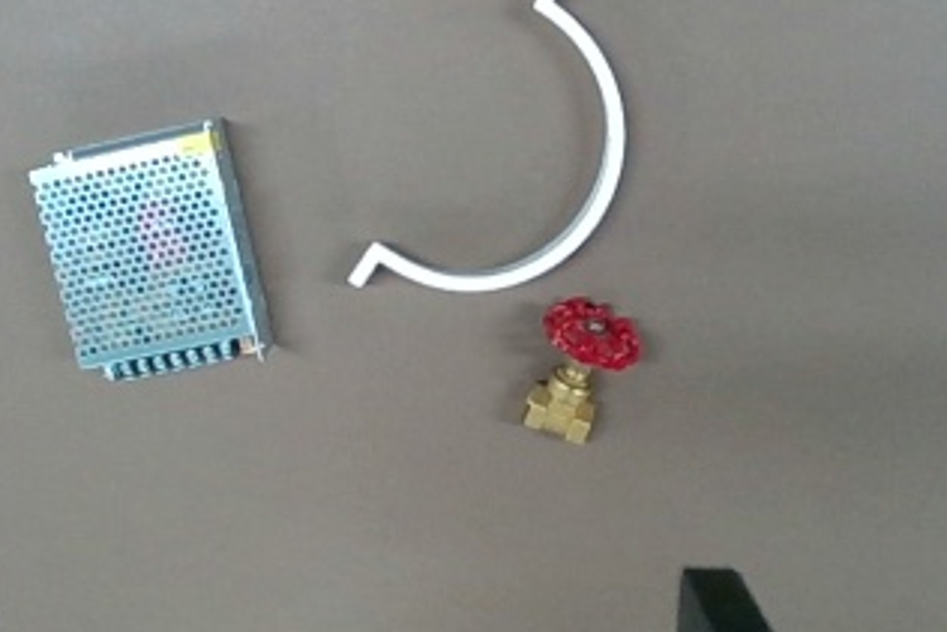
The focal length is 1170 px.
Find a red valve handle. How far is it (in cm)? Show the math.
Position in the image: (582, 327)
Edges: (547, 319), (638, 350)
Apparent size = sqrt((638 - 547)^2 + (350 - 319)^2) = 96 px
Physical size: about 4.9 cm
Depth = focal length * physical size / apparent size = 1170 * 4.9 / 96 = 59.7 cm
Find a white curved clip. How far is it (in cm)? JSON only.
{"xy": [474, 283], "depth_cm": 61.2}
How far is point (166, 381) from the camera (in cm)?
65.3
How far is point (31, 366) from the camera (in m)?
0.657
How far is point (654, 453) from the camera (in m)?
0.638
